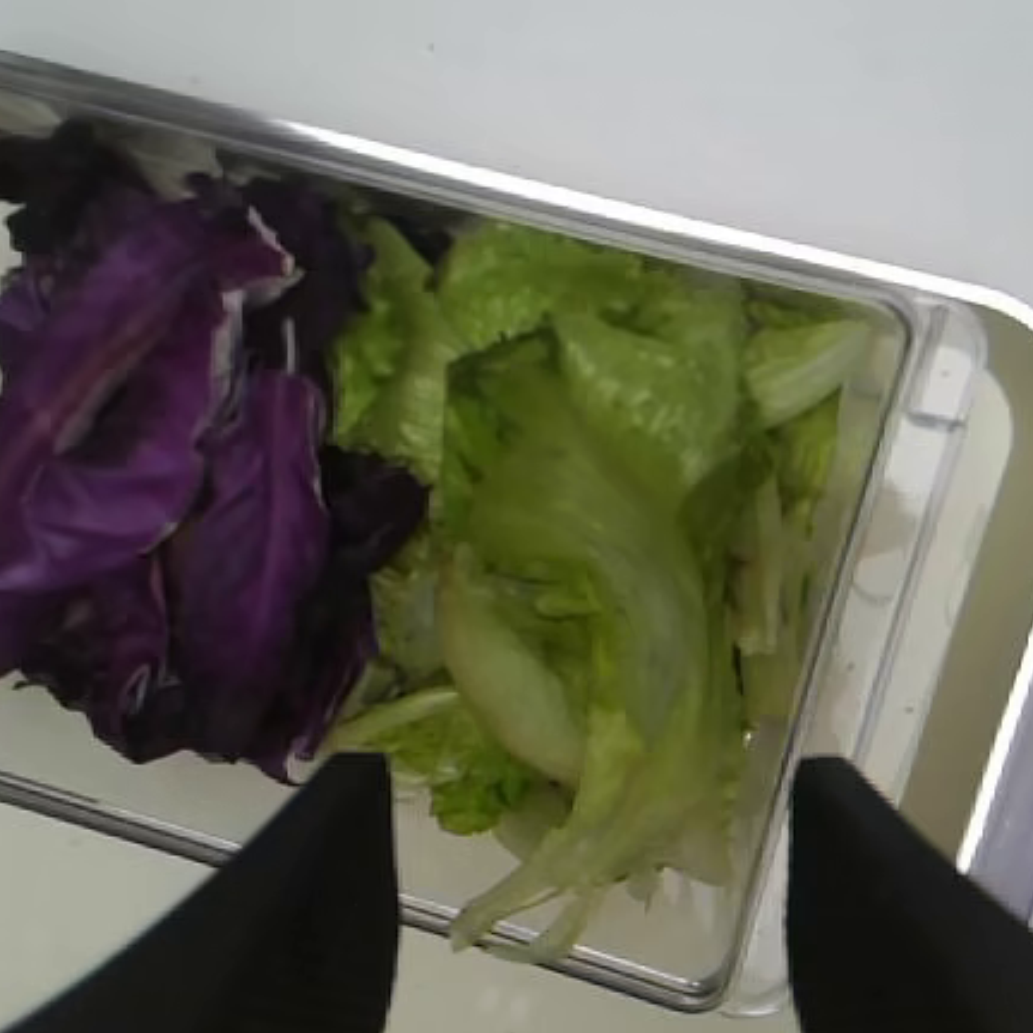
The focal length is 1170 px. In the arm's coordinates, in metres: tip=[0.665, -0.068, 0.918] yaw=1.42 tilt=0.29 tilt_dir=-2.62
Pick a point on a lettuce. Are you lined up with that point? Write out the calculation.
Lettuce: pixel (590, 514)
Going straight down, the gripper lands at: (684, 625)
Offset right in the image ≈ -0.017 m
Offset up in the image ≈ 0.021 m
Image right, in the arm's axes = (cos(yaw), sin(yaw)) = (cos(1.42), sin(1.42)) = (0.150, 0.989)
Image up, in the arm's axes = (-sin(yaw), cos(yaw)) = (-0.989, 0.150)
Move = offset right × image right + offset up × image up = -0.017 × (0.150, 0.989) + 0.021 × (-0.989, 0.150) = (-0.023, -0.014) m
Goal = tip + move = (0.665, -0.068) + (-0.023, -0.014) = (0.642, -0.082) m
Length of the move = √((-0.023)² + (-0.014)²) = 0.027 m
Lined up (within 0.02 m)? 0.027 ≥ 0.02, so no
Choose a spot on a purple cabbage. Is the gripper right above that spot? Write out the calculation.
Purple cabbage: pixel (135, 514)
Going straight down, the gripper lands at: (684, 625)
Offset right in the image ≈ -0.113 m
Offset up in the image ≈ 0.015 m
Image right, in the arm's axes = (cos(yaw), sin(yaw)) = (cos(1.42), sin(1.42)) = (0.150, 0.989)
Image up, in the arm's axes = (-sin(yaw), cos(yaw)) = (-0.989, 0.150)
Move = offset right × image right + offset up × image up = -0.113 × (0.150, 0.989) + 0.015 × (-0.989, 0.150) = (-0.032, -0.110) m
Goal = tip + move = (0.665, -0.068) + (-0.032, -0.110) = (0.633, -0.178) m
Length of the move = √((-0.032)² + (-0.110)²) = 0.115 m
Lined up (within 0.02 m)? 0.115 ≥ 0.02, so no
